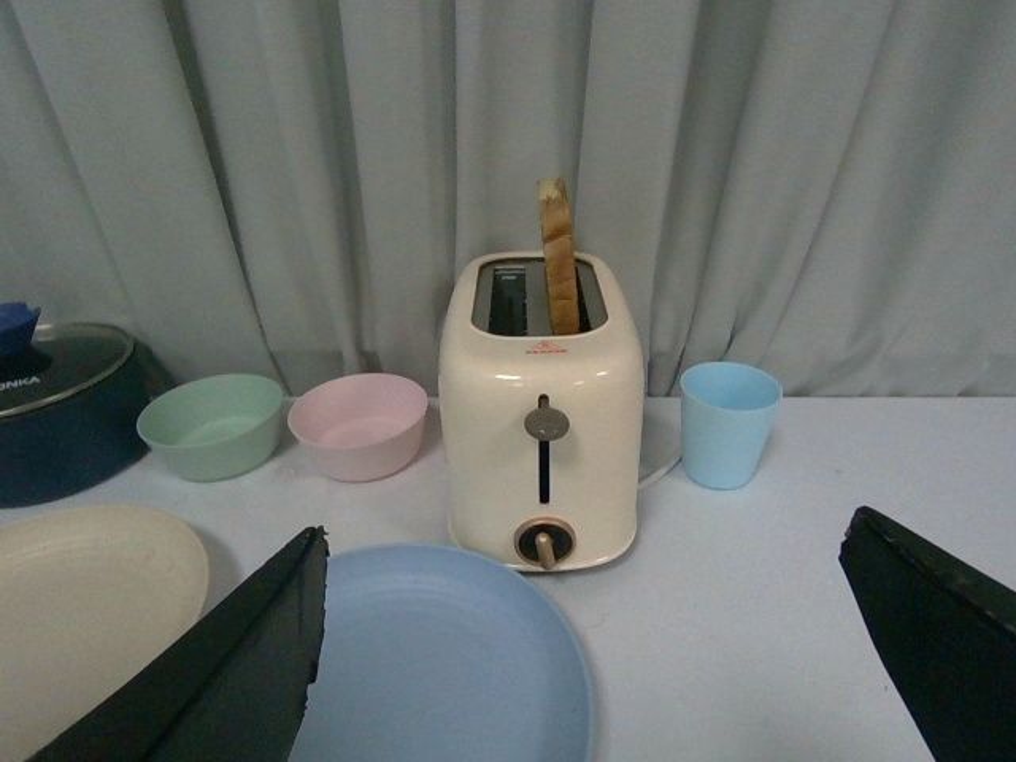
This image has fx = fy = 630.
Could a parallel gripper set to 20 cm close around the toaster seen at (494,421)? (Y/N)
Y

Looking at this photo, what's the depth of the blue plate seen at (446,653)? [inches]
14.9 in

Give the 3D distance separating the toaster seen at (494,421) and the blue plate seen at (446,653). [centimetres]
14.3 cm

